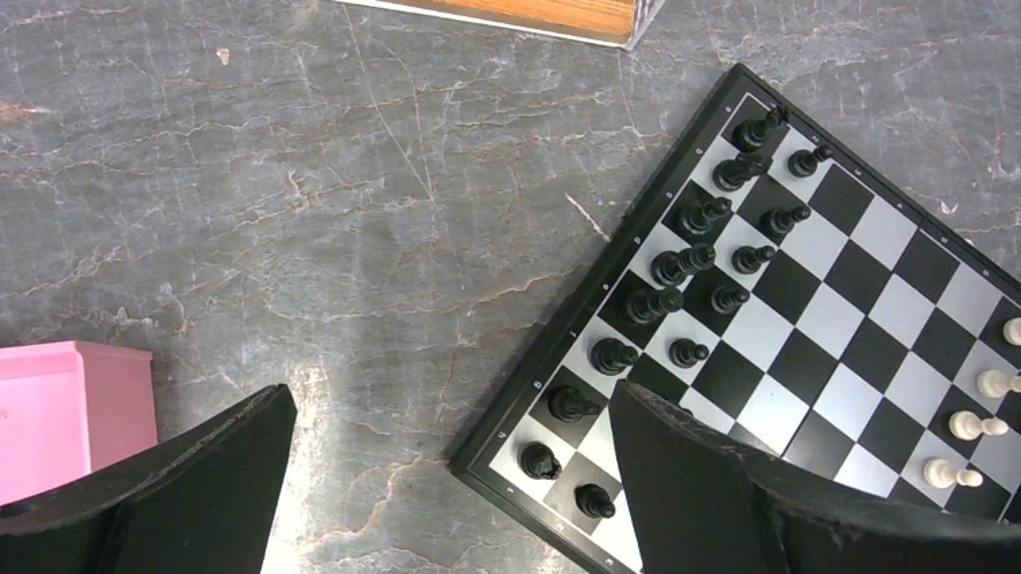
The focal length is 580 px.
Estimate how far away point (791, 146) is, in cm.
32.8
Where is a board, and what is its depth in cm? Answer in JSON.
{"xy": [859, 342], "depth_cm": 32.2}
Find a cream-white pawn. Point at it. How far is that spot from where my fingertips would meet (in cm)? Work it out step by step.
Where the fingertips would meet: at (451, 397), depth ≈ 14.9 cm
Cream-white pawn: at (943, 474), depth ≈ 31.3 cm
Forward = object depth - fingertip depth = 31.3 - 14.9 = 16.4 cm
Right of the fingertips ≈ 26.6 cm
Down from the fingertips ≈ 6.3 cm
Total distance = √(forward² + right² + down²) = √(16.4² + 26.6² + 6.3²) = 31.9 cm
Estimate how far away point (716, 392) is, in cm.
30.9
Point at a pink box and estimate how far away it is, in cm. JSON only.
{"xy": [6, 421], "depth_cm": 28.1}
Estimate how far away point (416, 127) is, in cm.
32.1
